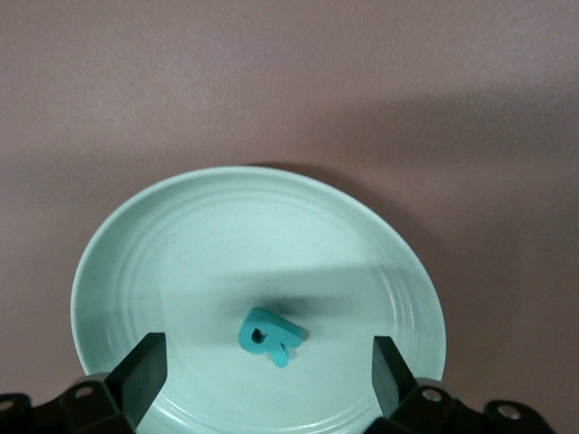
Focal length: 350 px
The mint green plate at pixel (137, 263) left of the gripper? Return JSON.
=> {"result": true}
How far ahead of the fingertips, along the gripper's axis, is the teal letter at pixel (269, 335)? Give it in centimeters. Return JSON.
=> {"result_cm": 3.2}
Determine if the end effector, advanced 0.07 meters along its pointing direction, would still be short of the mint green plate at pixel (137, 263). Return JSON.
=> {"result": false}
